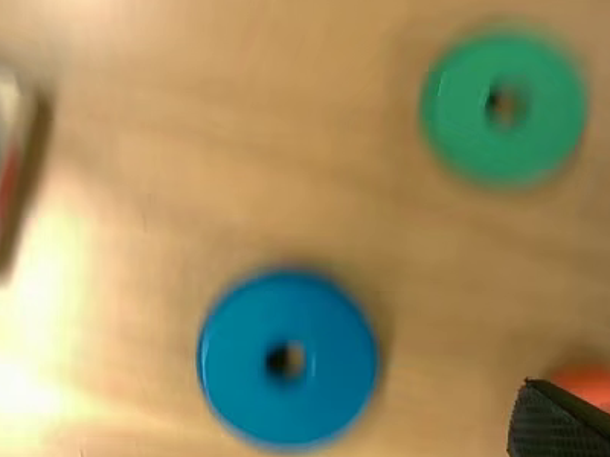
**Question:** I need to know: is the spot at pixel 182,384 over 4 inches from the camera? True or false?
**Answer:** True.

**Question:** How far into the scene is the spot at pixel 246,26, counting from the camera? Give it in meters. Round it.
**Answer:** Roughly 0.23 meters.

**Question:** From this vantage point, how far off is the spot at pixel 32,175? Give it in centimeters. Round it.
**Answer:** Roughly 23 centimeters.

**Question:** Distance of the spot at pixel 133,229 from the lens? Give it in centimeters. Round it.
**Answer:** Roughly 23 centimeters.

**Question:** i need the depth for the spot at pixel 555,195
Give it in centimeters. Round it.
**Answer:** Roughly 24 centimeters.

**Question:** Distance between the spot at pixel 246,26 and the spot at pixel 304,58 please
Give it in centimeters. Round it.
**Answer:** Roughly 3 centimeters.

